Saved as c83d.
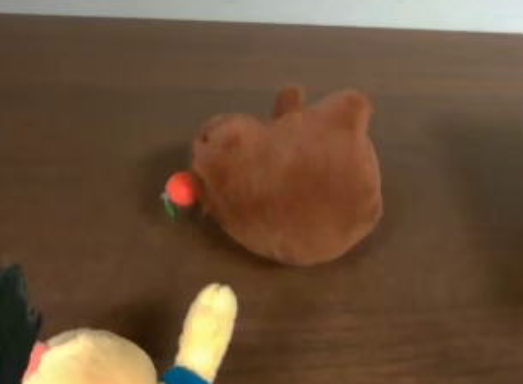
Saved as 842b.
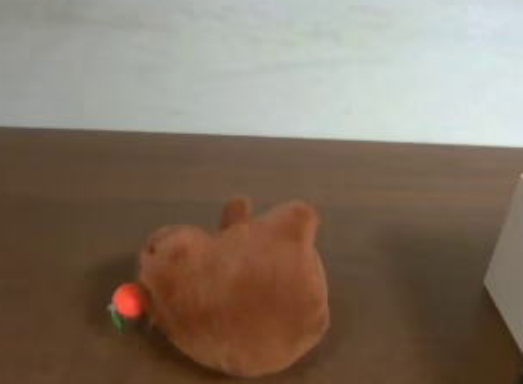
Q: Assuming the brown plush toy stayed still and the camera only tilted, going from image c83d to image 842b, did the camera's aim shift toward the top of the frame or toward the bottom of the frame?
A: Toward the top of the frame
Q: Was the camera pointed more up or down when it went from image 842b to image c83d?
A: Down
